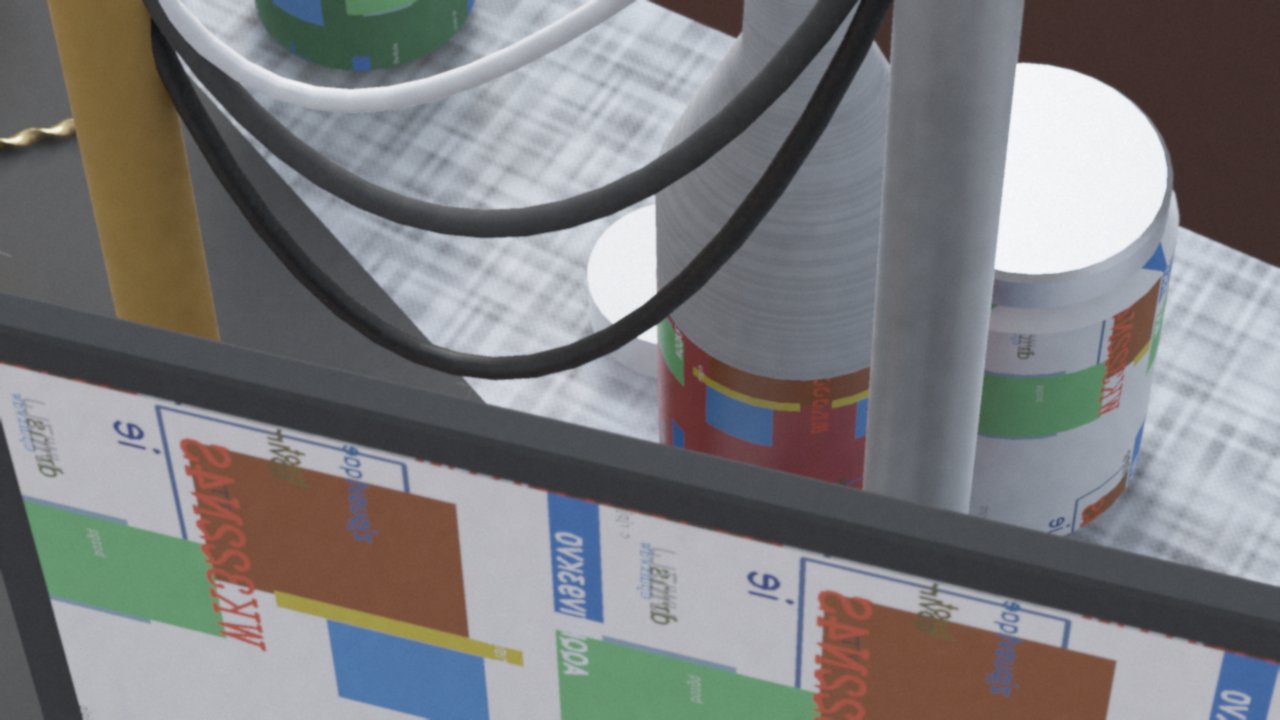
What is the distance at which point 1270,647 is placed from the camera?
515 millimetres

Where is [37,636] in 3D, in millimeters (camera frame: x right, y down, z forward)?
(-110, 50, 625)

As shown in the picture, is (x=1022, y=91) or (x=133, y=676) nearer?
(x=133, y=676)

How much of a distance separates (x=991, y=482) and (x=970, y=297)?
0.266 meters

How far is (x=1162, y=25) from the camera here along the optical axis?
144.6 centimetres

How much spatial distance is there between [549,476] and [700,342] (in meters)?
0.363

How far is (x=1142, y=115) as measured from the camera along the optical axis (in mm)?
973

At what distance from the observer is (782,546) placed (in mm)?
532

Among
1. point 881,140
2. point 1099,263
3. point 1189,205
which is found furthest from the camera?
point 1189,205

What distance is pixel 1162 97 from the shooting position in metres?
1.479

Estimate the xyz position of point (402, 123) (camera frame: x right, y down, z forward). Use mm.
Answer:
(-80, -79, 1148)

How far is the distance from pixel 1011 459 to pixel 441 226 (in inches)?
10.27

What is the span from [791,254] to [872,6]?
0.169m

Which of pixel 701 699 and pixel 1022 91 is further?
pixel 1022 91

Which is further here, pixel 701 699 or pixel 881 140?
pixel 881 140

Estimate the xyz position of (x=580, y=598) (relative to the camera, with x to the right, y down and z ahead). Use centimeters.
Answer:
(-1.0, 3.9, 56.0)

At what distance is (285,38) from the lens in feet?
3.793

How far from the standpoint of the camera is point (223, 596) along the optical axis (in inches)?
23.36

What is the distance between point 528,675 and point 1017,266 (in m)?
0.385

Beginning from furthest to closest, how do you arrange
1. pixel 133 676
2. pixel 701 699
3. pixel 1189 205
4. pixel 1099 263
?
pixel 1189 205 → pixel 1099 263 → pixel 133 676 → pixel 701 699

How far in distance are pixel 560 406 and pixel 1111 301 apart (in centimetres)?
20.0

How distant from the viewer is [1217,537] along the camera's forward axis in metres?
1.042

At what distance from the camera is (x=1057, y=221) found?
37.39 inches
